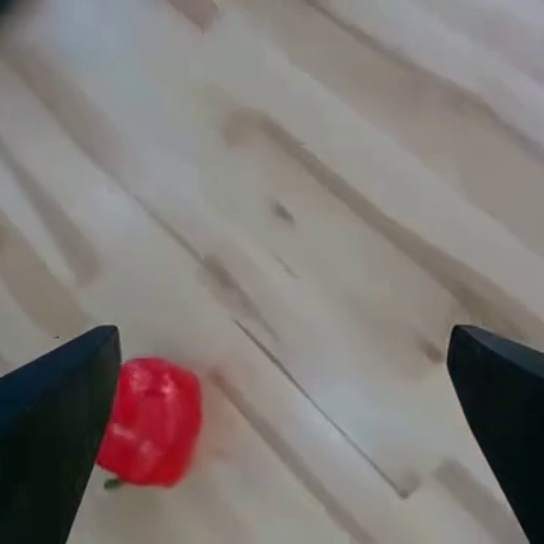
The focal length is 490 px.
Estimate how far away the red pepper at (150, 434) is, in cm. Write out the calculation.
Real size ~ 7.9 cm
Opposite edges: (138, 484), (169, 362)
Apparent size = sqrt((169 - 138)**2 + (484 - 362)**2) = 126 px
Depth = focal length * real size / apparent size = 490 * 7.9 / 126 = 30.7 cm
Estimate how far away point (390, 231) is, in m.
0.35
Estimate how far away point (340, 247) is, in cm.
35.8
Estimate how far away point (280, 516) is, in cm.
34.4
